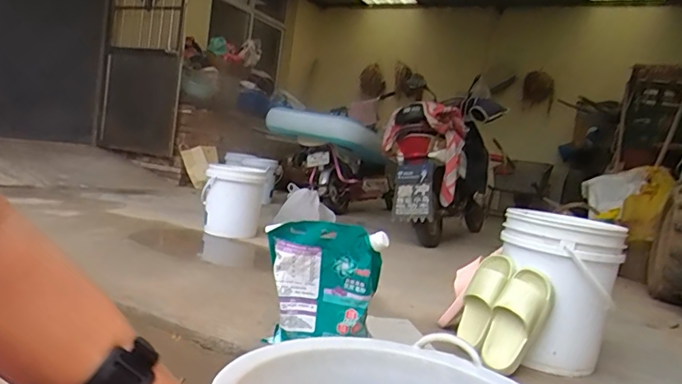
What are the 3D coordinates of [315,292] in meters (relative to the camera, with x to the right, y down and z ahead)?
(-0.058, 0.228, 1.133)

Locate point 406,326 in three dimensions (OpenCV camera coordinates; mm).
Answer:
(190, 392, 1446)

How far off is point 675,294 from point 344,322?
6.479 ft

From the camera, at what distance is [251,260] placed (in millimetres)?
2277

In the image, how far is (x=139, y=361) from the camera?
35.1 cm

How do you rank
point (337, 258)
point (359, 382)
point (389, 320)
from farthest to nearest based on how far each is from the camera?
point (389, 320) → point (337, 258) → point (359, 382)

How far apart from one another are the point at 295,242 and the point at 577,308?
0.72 m

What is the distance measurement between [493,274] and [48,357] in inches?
46.11

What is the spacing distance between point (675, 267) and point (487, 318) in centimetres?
146.5

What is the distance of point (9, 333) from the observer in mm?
328

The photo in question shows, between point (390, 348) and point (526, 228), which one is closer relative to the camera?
point (390, 348)

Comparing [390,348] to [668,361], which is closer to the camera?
[390,348]

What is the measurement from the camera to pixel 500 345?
1.25m

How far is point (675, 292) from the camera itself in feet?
7.58

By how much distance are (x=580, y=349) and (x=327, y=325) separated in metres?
0.65

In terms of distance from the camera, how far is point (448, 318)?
4.753ft

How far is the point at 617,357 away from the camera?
1.46 m

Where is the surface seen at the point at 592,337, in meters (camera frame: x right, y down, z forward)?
(0.625, 0.361, 1.231)

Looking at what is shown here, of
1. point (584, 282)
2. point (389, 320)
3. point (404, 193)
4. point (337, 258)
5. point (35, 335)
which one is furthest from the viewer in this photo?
point (404, 193)

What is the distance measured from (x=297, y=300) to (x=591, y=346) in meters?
0.74

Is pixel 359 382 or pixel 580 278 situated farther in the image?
pixel 580 278

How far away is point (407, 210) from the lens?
281.2cm

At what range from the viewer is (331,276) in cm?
112.3
